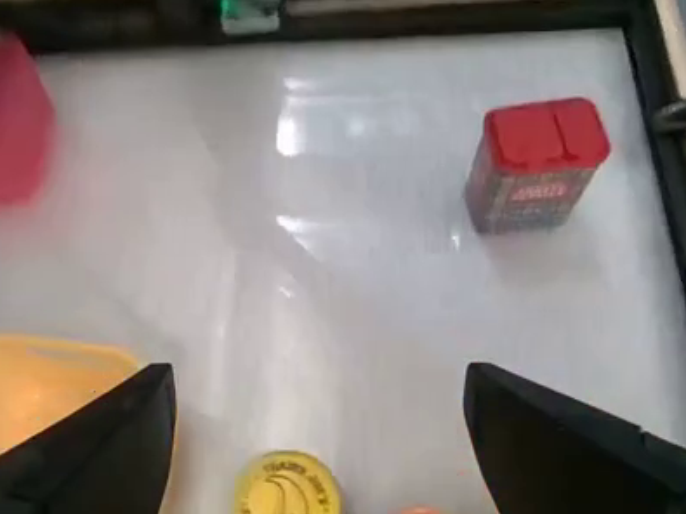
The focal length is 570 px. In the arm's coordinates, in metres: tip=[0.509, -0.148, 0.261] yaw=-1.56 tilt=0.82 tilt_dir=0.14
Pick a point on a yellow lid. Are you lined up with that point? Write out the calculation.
Yellow lid: pixel (289, 504)
Spot straight below the gripper: (350, 505)
Error right in the picture ≈ -0.027 m
Error up in the picture ≈ -0.007 m
Picture right, in the arm's axes = (cos(yaw), sin(yaw)) = (cos(-1.56), sin(-1.56)) = (0.011, -1.000)
Picture up, in the arm's axes = (-sin(yaw), cos(yaw)) = (1.000, 0.011)
Move = error right · picture right + error up · picture up = -0.027 · (0.011, -1.000) + (-0.007) · (1.000, 0.011) = (-0.007, 0.027) m
New position = tip + move = (0.509, -0.148) + (-0.007, 0.027) = (0.502, -0.121) m
Length of the move = √((-0.007)² + 0.027²) = 0.028 m
Lined up (within 0.02 m)? 0.028 ≥ 0.02, so no
